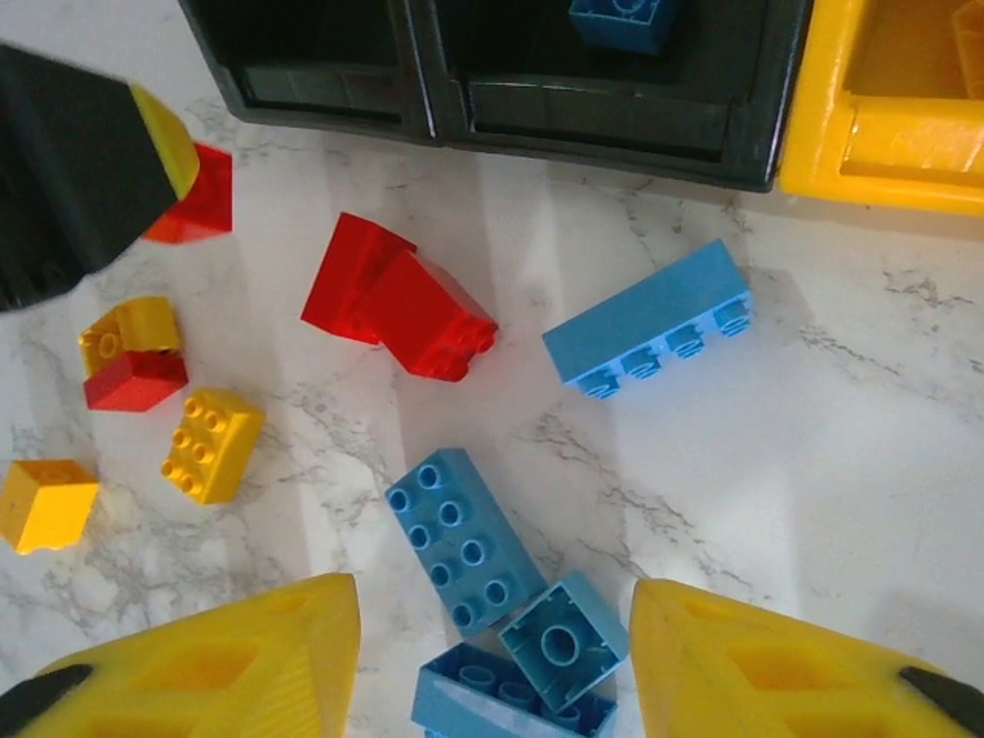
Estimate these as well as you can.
Question: Of the small blue brick at pixel x=569, y=638 or the yellow brick at pixel x=212, y=442, which would a left-moving sweep hit last?
Answer: The yellow brick

Question: Trimming the image from the bottom edge upward, which of the yellow brick at pixel x=212, y=442 or the small blue brick at pixel x=569, y=638 stays visible longer?
Answer: The yellow brick

Question: To keep the yellow brick at pixel x=212, y=442 from colliding with the small blue brick at pixel x=569, y=638, which sideways direction in the image should it not be moved, right or left?
Answer: Right

